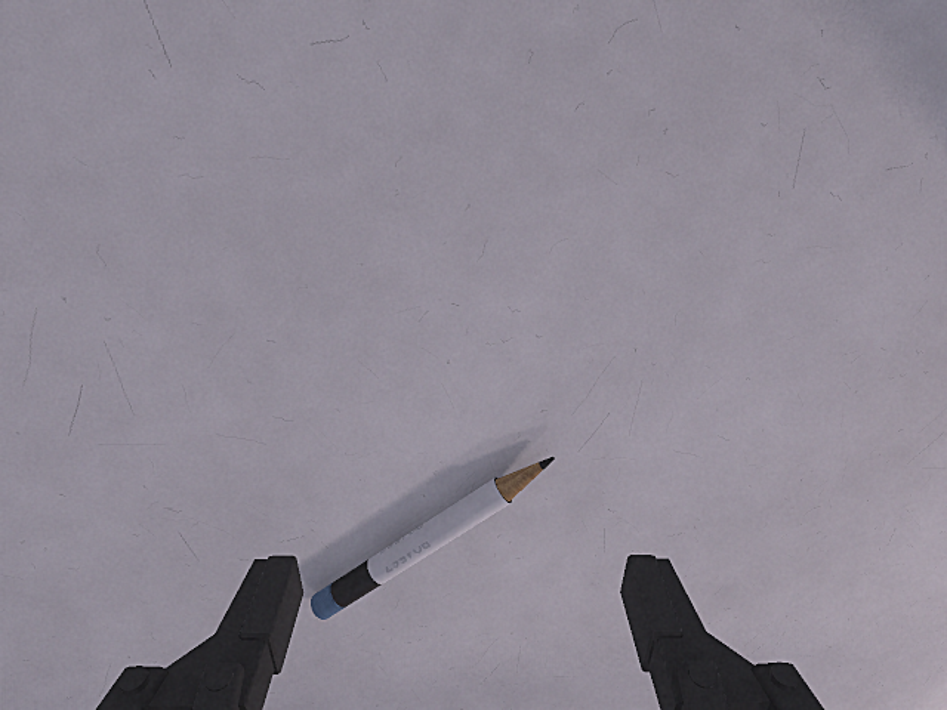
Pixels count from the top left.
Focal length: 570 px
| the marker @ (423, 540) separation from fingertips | 11 centimetres |
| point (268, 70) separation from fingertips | 13 centimetres |
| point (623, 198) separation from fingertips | 12 centimetres |
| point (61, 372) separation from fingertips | 14 centimetres |
